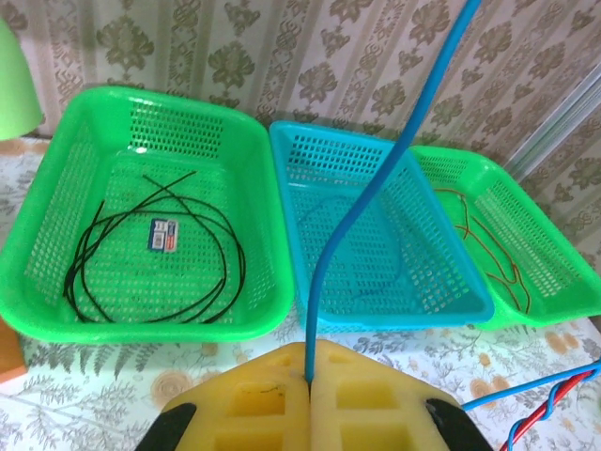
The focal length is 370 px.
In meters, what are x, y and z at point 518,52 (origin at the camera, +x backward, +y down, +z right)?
(-0.643, -0.309, 0.382)

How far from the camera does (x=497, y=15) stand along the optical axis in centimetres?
57.8

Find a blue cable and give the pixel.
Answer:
(371,193)

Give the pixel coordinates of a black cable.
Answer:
(223, 280)

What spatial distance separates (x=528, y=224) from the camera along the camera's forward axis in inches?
27.58

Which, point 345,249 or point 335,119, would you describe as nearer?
point 345,249

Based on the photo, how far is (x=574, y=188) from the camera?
776 millimetres

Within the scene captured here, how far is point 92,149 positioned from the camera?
19.64 inches

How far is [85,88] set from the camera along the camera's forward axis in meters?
0.512

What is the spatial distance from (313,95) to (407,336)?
40.8 centimetres

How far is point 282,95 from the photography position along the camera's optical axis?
0.596m

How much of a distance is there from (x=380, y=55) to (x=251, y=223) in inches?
13.45

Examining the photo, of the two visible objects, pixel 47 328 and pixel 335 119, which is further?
pixel 335 119

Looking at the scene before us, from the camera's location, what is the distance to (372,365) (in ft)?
0.253

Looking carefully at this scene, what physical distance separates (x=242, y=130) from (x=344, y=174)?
8.00 inches

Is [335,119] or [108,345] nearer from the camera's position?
[108,345]

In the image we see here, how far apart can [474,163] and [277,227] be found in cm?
52.9

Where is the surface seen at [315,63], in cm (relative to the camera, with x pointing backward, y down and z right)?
(-56.7, -25.3, 1.8)

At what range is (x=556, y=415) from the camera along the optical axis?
517 millimetres
